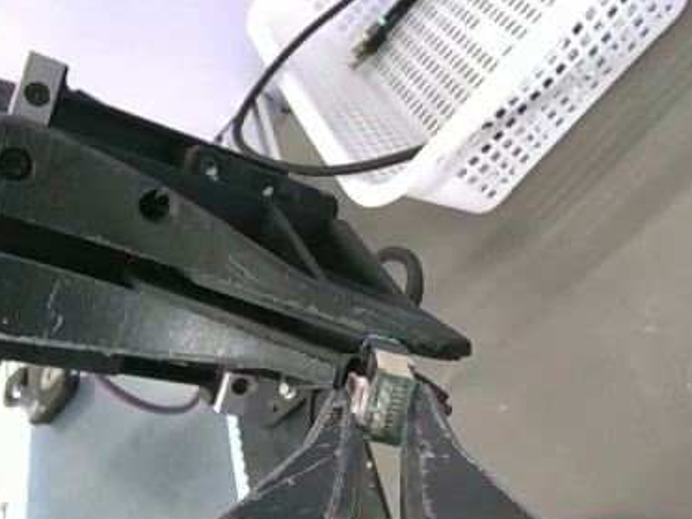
1. Seen from the camera, which is farther off, point (95, 306) or point (110, 421)?
Point (110, 421).
2. Seen from the camera, which is farther off, point (164, 99) or point (689, 45)?
Point (164, 99).
3. Seen from the camera, which is farther off, point (551, 188) or point (19, 350)?
Point (551, 188).
4. Straight-line distance, point (551, 188) to point (164, 99)?
Approximately 19.5 inches.
5. What depth does the camera see point (367, 281) at?
Approximately 8.0 inches.
6. Point (110, 421) from point (95, 306), distance?
Approximately 25.3 inches.
